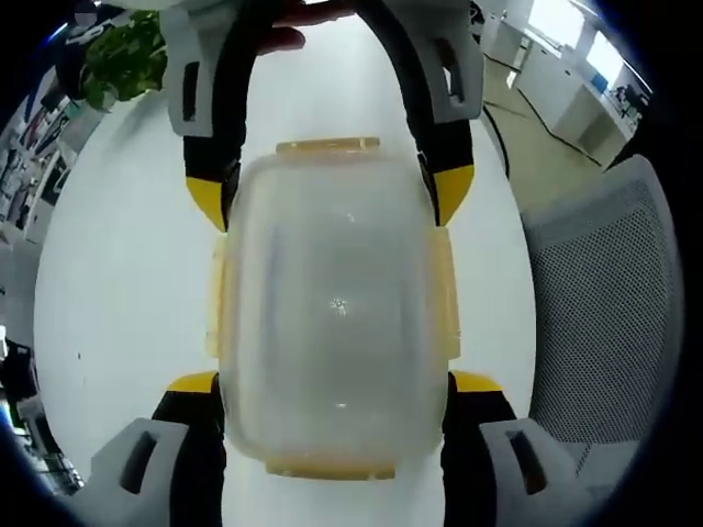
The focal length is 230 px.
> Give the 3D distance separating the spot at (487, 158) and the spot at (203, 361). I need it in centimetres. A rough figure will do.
36 centimetres
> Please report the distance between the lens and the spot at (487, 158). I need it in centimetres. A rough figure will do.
21 centimetres
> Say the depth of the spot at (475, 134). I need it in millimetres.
222 millimetres
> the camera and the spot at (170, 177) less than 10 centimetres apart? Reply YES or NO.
NO
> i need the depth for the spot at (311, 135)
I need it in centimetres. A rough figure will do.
22 centimetres
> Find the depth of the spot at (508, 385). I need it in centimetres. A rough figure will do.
15 centimetres
